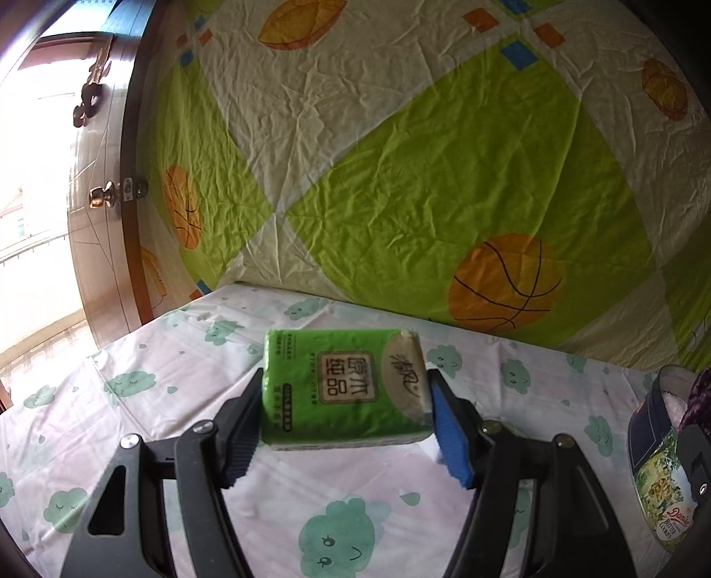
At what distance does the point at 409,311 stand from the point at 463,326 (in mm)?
78

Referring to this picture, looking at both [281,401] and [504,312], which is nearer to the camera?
[281,401]

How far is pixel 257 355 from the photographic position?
0.938 ft

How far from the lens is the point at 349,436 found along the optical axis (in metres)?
0.09

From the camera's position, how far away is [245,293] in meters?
0.44

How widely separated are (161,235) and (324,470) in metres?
0.63

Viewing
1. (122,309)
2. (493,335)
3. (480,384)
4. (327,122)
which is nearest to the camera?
(480,384)

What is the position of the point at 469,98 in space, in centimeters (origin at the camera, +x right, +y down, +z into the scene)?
(13.4, -22.5, 21.2)

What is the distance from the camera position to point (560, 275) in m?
0.25

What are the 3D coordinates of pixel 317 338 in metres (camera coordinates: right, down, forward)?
(-0.012, 0.014, 0.112)

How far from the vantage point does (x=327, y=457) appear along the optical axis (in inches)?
7.00

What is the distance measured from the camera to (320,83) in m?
0.26

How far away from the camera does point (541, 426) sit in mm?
194

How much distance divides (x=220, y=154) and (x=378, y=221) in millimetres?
281

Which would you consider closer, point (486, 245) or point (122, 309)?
point (486, 245)

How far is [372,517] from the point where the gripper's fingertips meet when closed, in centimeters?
10.2

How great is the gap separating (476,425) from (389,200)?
10.82 inches

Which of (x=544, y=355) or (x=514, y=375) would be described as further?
(x=544, y=355)

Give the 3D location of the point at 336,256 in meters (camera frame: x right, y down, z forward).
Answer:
(-0.015, -0.064, 0.359)

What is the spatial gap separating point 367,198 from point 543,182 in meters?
0.21

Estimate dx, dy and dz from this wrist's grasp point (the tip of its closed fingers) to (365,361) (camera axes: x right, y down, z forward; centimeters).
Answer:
(0.7, -1.2, -2.4)

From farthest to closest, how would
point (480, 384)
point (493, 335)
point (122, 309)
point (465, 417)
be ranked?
1. point (122, 309)
2. point (493, 335)
3. point (480, 384)
4. point (465, 417)

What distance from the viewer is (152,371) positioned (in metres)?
0.24

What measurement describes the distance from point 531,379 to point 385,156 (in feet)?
1.03

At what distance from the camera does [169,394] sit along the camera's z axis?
8.38 inches

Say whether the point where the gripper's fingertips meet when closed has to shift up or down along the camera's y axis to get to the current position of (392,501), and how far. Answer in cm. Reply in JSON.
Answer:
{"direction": "down", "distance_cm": 9.6}

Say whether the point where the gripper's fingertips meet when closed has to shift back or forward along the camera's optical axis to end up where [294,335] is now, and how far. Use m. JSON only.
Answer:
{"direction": "back", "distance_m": 0.019}
